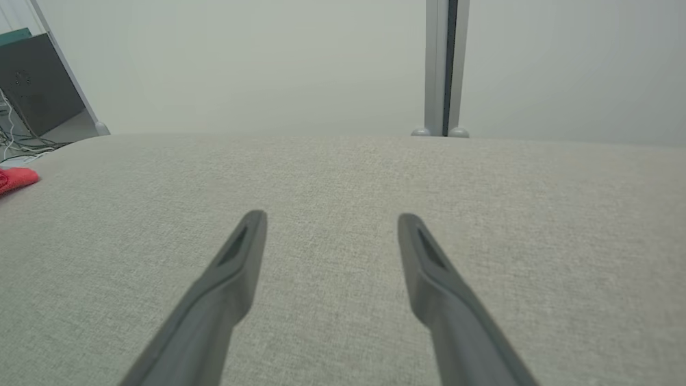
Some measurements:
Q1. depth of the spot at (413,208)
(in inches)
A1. about 10.1 inches

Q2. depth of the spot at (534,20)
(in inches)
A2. about 20.4 inches

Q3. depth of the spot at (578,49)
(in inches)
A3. about 20.4 inches

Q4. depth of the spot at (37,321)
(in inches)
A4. about 8.3 inches

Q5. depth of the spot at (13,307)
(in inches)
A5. about 8.8 inches

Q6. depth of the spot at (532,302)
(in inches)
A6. about 7.0 inches

